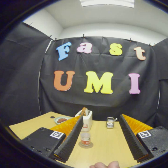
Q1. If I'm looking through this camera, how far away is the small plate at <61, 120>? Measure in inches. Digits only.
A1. 27.9

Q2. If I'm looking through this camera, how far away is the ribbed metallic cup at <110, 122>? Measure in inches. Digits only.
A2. 22.6

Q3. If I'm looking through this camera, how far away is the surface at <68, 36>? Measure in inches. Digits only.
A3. 51.1

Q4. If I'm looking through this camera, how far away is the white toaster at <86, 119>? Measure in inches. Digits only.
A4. 20.3

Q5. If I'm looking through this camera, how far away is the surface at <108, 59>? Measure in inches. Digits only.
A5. 38.1

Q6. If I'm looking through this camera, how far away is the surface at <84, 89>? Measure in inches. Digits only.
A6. 37.3

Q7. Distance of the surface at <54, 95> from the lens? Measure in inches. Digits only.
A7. 40.7

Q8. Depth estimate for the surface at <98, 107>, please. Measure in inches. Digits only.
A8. 33.1

